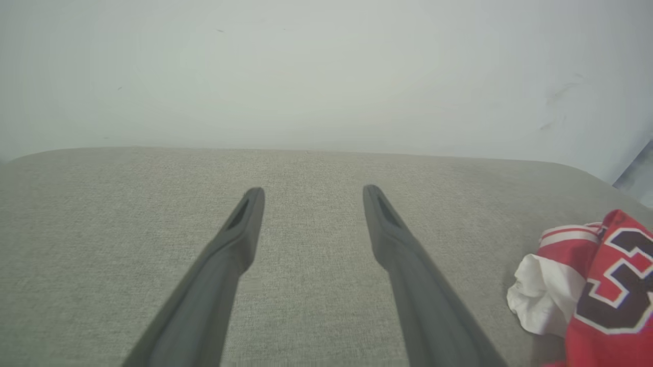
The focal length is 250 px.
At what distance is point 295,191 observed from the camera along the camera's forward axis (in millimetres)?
315

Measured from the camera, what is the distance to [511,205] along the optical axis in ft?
1.119

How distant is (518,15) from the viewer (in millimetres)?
512

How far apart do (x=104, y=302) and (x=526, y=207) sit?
0.480m

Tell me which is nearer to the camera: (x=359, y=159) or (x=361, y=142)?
(x=359, y=159)

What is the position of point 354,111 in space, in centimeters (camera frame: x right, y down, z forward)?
(6.9, -14.9, 57.8)

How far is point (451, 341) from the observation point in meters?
0.050

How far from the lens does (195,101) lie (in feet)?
1.694

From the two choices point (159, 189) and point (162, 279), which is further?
point (159, 189)

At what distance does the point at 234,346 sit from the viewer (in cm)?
16.8

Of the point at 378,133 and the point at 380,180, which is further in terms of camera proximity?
the point at 378,133

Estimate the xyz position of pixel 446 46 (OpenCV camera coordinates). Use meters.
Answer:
(0.263, -0.280, 0.528)

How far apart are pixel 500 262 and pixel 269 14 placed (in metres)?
0.520

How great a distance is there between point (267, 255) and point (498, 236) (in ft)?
0.853

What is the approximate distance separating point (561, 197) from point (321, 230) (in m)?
0.403

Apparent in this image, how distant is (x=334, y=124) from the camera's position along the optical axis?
1.928 feet

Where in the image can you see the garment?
(602,290)

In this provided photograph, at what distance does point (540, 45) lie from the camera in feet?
1.821
